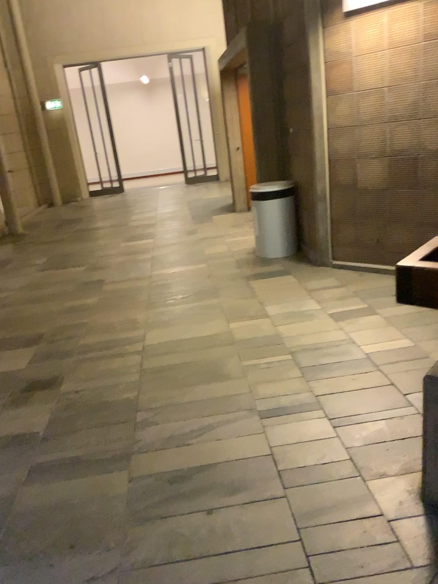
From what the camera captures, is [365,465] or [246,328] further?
[246,328]

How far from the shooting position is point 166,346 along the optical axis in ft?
10.4

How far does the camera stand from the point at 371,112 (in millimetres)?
3723

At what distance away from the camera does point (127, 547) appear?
1651 millimetres

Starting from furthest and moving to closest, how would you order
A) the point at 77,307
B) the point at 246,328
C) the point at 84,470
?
1. the point at 77,307
2. the point at 246,328
3. the point at 84,470

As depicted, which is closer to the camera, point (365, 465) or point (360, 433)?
point (365, 465)

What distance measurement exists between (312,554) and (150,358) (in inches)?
67.2

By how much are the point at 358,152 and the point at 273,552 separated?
3.18 meters

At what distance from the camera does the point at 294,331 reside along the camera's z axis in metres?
3.17

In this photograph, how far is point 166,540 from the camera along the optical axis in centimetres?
166

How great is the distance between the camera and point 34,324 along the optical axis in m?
3.82

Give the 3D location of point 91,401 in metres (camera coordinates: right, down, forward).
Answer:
(-0.68, 0.63, 2.61)

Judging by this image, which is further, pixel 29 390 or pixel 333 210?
pixel 333 210

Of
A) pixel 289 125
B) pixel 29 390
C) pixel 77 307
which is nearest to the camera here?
pixel 29 390

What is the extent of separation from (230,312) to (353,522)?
6.84 ft

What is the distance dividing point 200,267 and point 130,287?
770mm

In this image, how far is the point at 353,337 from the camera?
2975 mm

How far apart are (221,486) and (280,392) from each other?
2.36 ft

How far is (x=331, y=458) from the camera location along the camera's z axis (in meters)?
1.96

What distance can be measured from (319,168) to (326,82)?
69cm

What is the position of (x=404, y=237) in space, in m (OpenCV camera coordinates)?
(1.49, -0.39, 3.87)

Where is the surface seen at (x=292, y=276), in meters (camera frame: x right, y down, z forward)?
(0.65, -0.08, 4.26)

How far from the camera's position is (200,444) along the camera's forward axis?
2.15 meters
